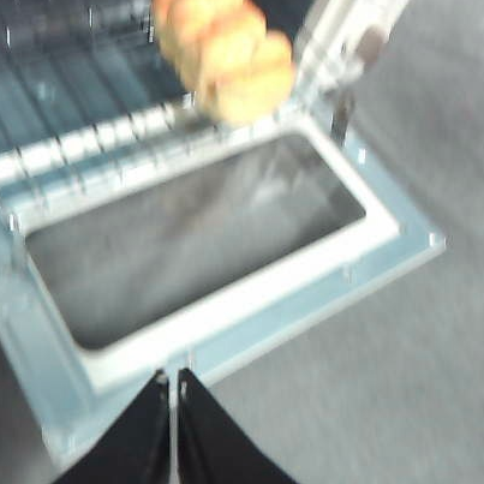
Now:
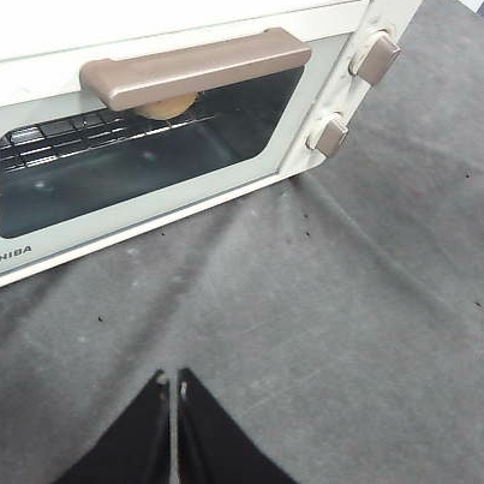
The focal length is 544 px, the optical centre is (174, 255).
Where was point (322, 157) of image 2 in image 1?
[361, 67]
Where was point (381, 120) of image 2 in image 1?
[431, 25]
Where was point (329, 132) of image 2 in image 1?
[371, 35]
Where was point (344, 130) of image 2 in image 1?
[387, 36]
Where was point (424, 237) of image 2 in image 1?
[470, 160]
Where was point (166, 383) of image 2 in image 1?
on the gripper
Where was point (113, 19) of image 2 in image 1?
out of view
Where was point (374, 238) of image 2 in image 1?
[413, 160]
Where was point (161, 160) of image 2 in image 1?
hidden
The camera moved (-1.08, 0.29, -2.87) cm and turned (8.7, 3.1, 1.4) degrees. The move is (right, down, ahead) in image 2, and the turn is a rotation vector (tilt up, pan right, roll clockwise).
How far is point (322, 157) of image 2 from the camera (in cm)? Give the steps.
Same point in image 1: (361, 67)
Lens distortion: small
Without the rotation = (361, 67) rotated by (-8.7, -3.1, -1.4) degrees = (319, 154)
Shift in x = 319 - 322 = -3 px, too small to triangulate
Depth ≈ 52.1 cm
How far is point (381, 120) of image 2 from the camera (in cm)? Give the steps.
Same point in image 1: (431, 25)
Lens distortion: small
Without the rotation = (431, 25) rotated by (-8.7, -3.1, -1.4) degrees = (380, 116)
Shift in y = 116 - 120 = -4 px, too small to triangulate
Depth ≈ 64.1 cm
